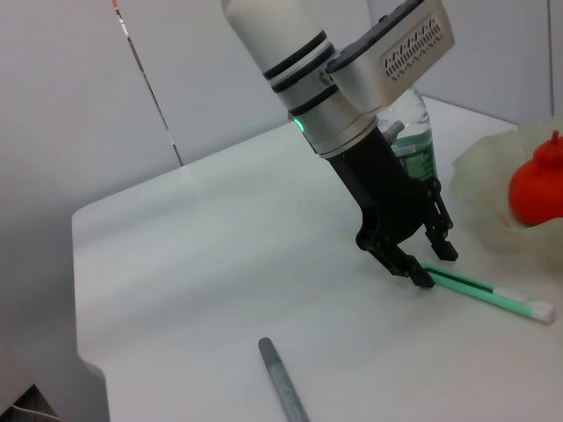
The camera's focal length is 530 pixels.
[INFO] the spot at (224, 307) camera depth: 21.1 inches.
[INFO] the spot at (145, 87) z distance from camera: 33.3 inches.
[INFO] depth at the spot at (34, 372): 38.1 inches.
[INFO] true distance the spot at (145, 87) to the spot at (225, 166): 6.9 inches.
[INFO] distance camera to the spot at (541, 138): 22.1 inches.
